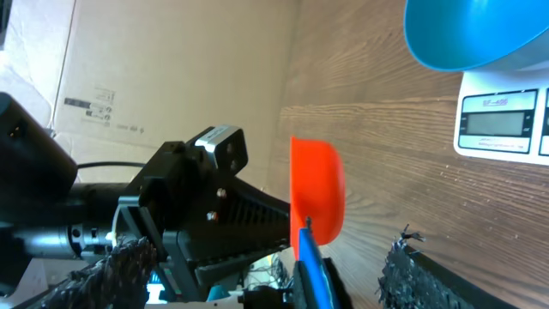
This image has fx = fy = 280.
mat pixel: No mat in view
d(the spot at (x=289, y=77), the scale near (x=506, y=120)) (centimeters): 73.3
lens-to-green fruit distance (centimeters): Not visible
